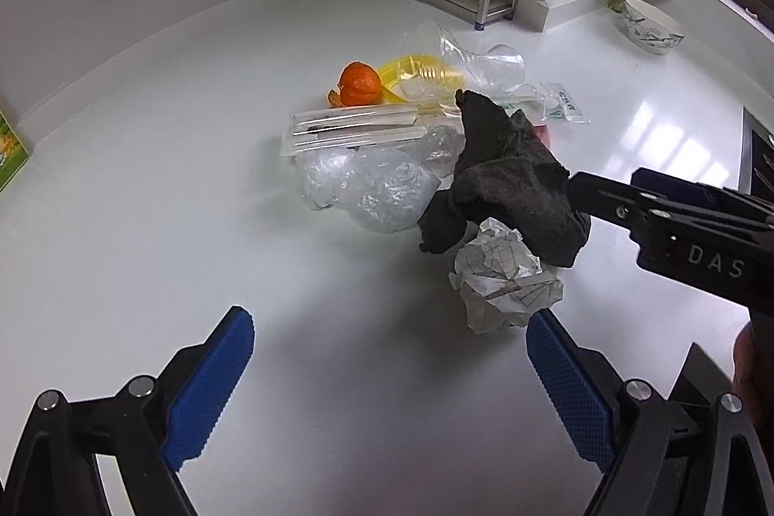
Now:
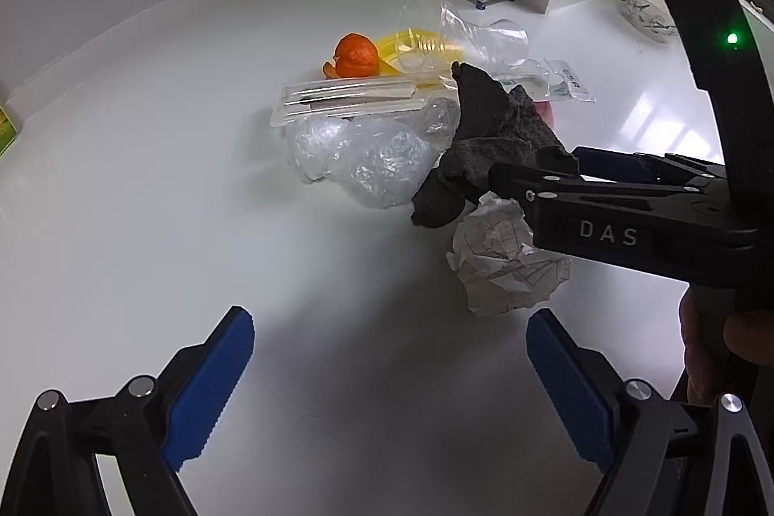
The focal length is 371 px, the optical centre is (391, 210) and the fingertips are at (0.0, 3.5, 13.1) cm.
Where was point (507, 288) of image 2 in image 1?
[503, 309]
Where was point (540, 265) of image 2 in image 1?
[535, 287]
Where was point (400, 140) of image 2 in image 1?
[403, 169]
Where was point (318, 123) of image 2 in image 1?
[326, 153]
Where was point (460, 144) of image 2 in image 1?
[470, 170]
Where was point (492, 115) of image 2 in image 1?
[496, 139]
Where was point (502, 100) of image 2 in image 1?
[504, 124]
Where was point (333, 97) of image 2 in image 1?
[339, 127]
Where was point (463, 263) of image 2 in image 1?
[463, 283]
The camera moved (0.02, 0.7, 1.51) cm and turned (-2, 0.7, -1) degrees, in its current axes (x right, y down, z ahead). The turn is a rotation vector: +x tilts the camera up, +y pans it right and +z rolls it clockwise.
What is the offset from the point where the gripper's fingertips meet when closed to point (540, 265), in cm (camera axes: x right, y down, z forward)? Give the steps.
Match in image 1: (535, 287)
Lens distortion: small
Corrected for the turn = (535, 287) rotated by (2, -0.7, 1) degrees = (528, 276)
Parallax in x = 528 - 540 = -12 px
Pixels from centre = 528 - 391 = 137 px
Depth = (focal length * move right - pixels from centre * move ahead) / parallax = (371 * 0.02 - 137 * 1.51) / (-12) = (7.42 - 206.87) / (-12) = -199.45 / (-12) = 16.6 cm
Right of the camera ≈ 7.2 cm
Down from the camera ≈ 2.7 cm
From the fingertips = (right, down, depth) - fingertips = (7.2, 2.7, 16.6) - (0.0, 3.5, 13.1) = (7.2, -0.8, 3.5) cm
Between the fingers? no
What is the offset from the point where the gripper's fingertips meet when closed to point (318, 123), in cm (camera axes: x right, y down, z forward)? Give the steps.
Match in image 1: (326, 153)
Lens distortion: too large to triangulate
Depth by eye ≈ 20.9 cm
Right of the camera ≈ -4.2 cm
Down from the camera ≈ -5.1 cm
From the fingertips = (right, down, depth) - fingertips = (-4.2, -5.1, 20.9) - (0.0, 3.5, 13.1) = (-4.2, -8.6, 7.8) cm
Between the fingers? no
